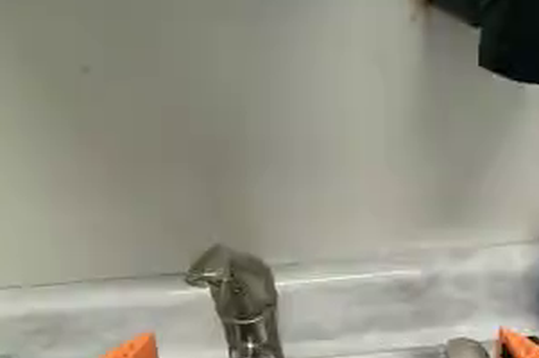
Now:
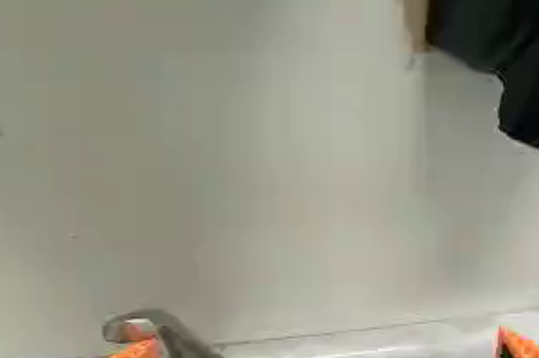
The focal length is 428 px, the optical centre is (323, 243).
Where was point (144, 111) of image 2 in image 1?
[197, 57]
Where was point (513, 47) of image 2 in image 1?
[487, 1]
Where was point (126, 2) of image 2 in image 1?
out of view
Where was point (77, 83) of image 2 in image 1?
[147, 32]
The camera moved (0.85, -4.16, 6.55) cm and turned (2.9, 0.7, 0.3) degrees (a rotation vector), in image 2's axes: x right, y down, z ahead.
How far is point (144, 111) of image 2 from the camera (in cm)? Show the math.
Same point in image 1: (197, 57)
Lens distortion: small
With the camera's turn undone = (197, 57) rotated by (-2.9, -0.7, -0.3) degrees = (193, 82)
Parallax in x = 193 − 144 = 49 px
Pixels from centre = 193 − 323 = -130 px
Depth = (focal length × move right − pixels from centre × move ahead) ÷ parallax = (428 × 0.85 − (-130) × 6.55) ÷ 49 = (363.8 − (-851.5)) ÷ 49 = 1215.3 ÷ 49 = 24.8 cm
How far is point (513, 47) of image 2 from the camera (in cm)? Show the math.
Same point in image 1: (487, 1)
Lens distortion: small
With the camera's turn undone = (487, 1) rotated by (-2.9, -0.7, -0.3) degrees = (476, 29)
Parallax in x = 476 − 513 = -37 px
Pixels from centre = 476 − 323 = 153 px
Depth = (focal length × move right − pixels from centre × move ahead) ÷ parallax = (428 × 0.85 − 153 × 6.55) ÷ (-37) = (363.8 − 1002.15) ÷ (-37) = -638.35 ÷ (-37) = 17.3 cm
